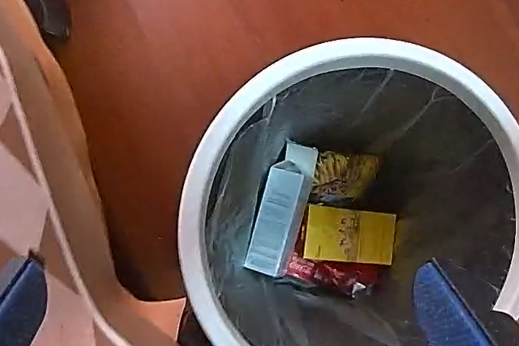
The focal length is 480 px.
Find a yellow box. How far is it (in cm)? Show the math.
Pixel: (339, 235)
Edges: (347, 261), (352, 211)
Size in the image = √((352 - 347)² + (261 - 211)²) = 50 px
Real size ≈ 5.2 cm
Distance = focal length · real size / size in the image = 480 · 5.2 / 50 = 49.9 cm
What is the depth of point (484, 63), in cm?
58.1
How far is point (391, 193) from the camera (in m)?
0.478
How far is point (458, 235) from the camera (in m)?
0.361
